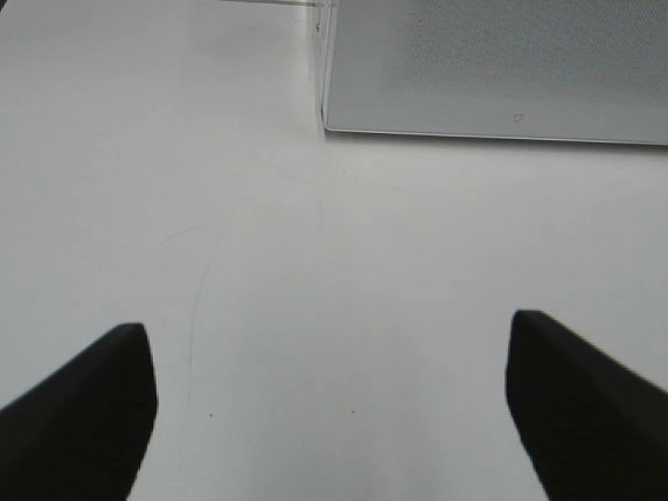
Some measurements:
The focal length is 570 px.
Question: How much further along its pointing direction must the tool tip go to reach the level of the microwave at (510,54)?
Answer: 380 millimetres

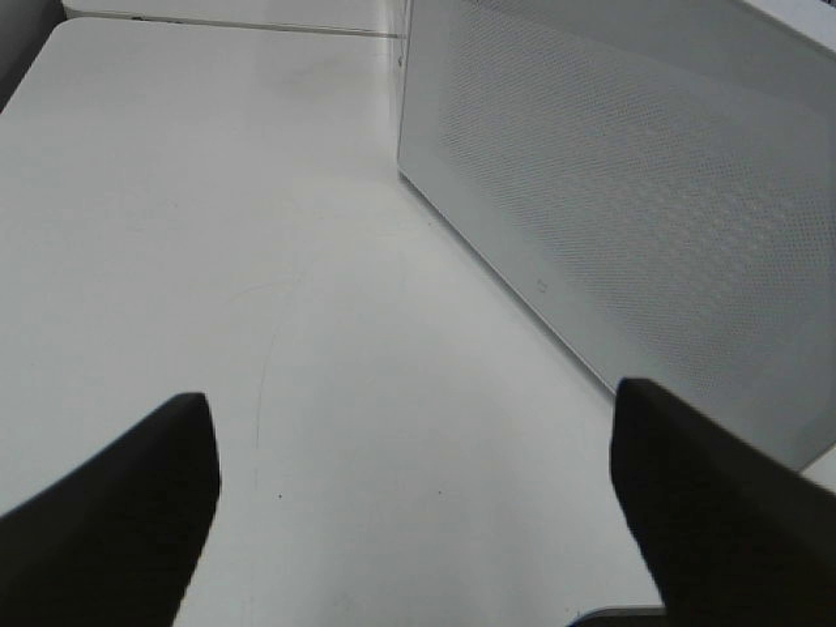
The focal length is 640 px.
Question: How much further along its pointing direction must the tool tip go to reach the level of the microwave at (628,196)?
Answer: 222 millimetres

